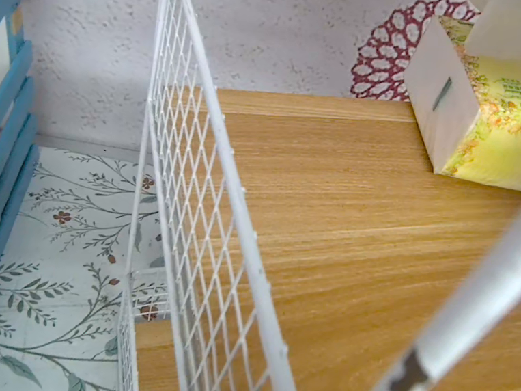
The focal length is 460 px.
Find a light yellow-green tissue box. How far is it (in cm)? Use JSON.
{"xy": [503, 116], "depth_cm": 21.9}
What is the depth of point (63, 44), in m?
0.46
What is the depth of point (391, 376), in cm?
6.3
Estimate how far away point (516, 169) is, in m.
0.23
